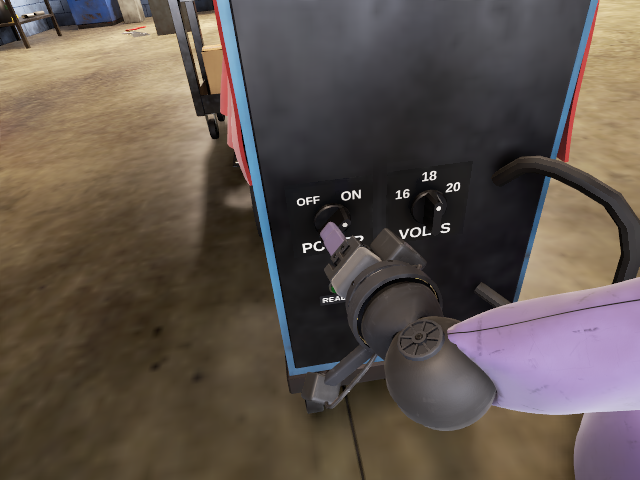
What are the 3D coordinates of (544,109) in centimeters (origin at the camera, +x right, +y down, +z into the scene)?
(23.0, -13.4, 42.0)

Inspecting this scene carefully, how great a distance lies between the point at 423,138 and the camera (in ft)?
1.38

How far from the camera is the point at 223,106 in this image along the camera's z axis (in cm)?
63.5

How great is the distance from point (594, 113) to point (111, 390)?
6.992 feet

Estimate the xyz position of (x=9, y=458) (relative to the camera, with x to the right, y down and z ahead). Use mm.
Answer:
(-547, 385, 721)

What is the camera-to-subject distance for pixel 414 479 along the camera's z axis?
639 mm

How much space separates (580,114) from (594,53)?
128.9cm

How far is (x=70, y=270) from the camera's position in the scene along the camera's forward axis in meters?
1.17

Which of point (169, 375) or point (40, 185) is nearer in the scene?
point (169, 375)

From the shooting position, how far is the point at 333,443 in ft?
2.28

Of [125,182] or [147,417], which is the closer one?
[147,417]

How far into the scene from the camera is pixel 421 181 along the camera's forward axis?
0.45 meters

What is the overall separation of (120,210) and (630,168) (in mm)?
1775

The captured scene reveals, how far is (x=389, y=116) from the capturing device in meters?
0.40

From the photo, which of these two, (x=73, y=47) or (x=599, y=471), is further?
(x=73, y=47)

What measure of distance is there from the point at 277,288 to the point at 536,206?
329 mm

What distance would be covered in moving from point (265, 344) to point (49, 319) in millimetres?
564

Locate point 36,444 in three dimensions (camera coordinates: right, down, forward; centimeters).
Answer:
(-51.2, 36.9, 73.9)

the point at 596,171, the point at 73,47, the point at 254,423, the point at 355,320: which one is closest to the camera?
the point at 355,320

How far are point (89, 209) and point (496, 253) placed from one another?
56.14 inches

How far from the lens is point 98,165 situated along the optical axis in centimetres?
181.0

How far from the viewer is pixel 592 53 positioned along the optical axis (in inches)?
107.50

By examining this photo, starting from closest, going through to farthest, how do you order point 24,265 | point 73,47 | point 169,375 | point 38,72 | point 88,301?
point 169,375 → point 88,301 → point 24,265 → point 38,72 → point 73,47
